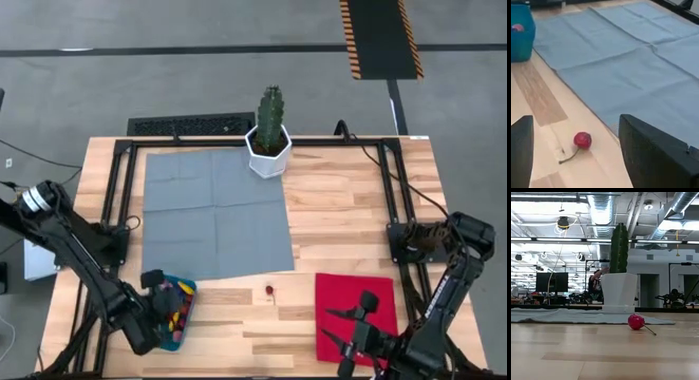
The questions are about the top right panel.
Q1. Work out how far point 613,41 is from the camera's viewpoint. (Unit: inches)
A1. 22.9 inches

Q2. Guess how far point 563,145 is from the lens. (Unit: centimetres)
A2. 33.5 centimetres

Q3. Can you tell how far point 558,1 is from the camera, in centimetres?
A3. 67.1 centimetres

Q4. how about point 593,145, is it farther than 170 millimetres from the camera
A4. Yes

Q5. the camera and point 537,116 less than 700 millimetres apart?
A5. Yes

